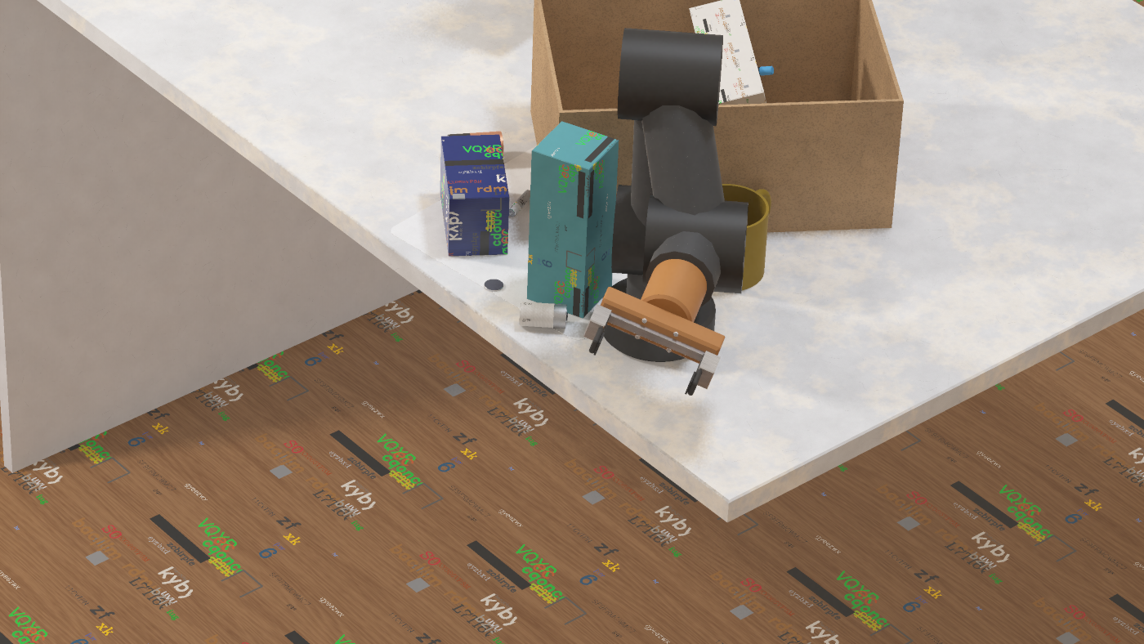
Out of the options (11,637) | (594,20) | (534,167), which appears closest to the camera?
(534,167)

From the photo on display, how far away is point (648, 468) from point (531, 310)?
3.843 ft

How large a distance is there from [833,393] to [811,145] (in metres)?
0.320

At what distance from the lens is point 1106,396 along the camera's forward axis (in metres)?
5.834

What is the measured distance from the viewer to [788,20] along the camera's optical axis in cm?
484.2

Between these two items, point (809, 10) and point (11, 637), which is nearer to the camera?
point (809, 10)

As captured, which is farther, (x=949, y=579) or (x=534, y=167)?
(x=949, y=579)

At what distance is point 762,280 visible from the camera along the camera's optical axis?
4.627 metres

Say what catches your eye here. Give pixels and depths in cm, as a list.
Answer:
- battery [543, 315]: 452.7 cm
- coin [493, 285]: 459.9 cm

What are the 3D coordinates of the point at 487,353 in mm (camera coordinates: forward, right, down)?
(5868, -118, 44)

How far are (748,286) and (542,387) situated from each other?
122.5 centimetres

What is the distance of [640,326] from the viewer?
418.6cm

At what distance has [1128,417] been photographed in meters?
5.798

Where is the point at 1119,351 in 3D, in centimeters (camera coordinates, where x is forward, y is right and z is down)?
(591.9, 76.9, 4.2)

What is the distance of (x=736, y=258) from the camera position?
14.039ft

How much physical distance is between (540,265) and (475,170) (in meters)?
0.160

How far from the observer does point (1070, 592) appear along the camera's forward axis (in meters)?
5.491

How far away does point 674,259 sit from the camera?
4.252m
